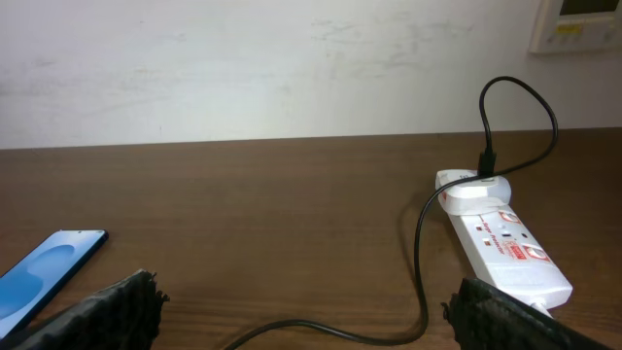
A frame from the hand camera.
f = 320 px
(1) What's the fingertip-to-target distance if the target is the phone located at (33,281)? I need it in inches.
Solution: Close to 14.7 in.
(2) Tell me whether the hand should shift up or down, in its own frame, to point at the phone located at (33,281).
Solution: It's down.
